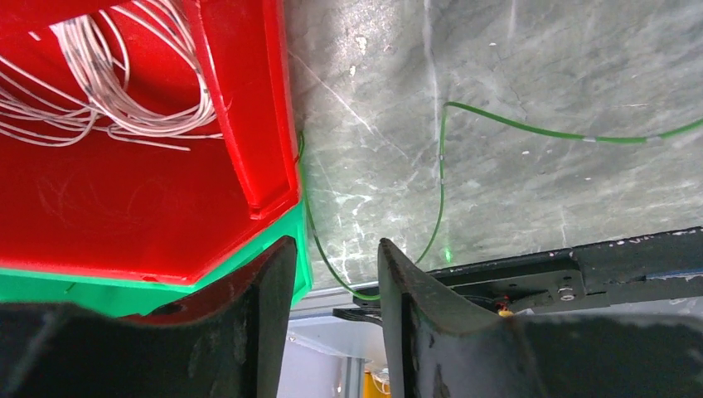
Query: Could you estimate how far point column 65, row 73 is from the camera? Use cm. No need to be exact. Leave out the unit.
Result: 15
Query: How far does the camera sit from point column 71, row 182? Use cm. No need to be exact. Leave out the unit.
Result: 17
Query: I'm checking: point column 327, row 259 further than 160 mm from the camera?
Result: Yes.
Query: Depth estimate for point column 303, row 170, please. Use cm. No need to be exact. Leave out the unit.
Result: 21
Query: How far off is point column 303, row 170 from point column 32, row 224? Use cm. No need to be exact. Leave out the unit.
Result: 13
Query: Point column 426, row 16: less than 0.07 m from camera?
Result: No.
